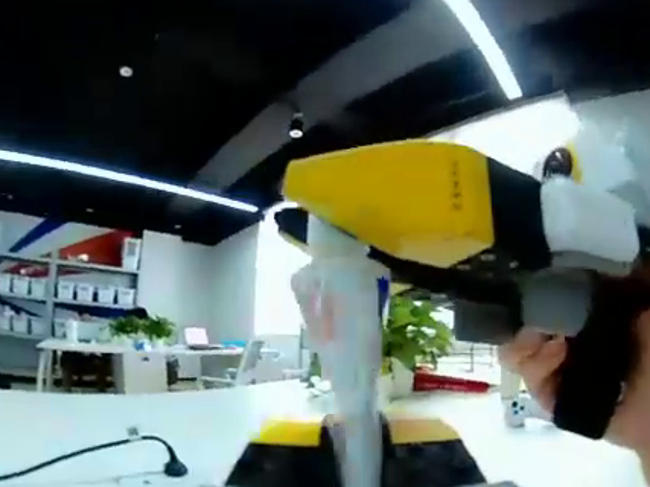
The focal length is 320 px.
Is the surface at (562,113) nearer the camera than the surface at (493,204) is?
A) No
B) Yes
A)
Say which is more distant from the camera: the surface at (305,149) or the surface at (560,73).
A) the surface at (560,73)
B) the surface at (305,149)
B)
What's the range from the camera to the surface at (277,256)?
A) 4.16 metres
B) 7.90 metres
A)
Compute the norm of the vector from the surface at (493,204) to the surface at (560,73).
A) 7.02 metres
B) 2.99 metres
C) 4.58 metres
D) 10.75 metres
B)
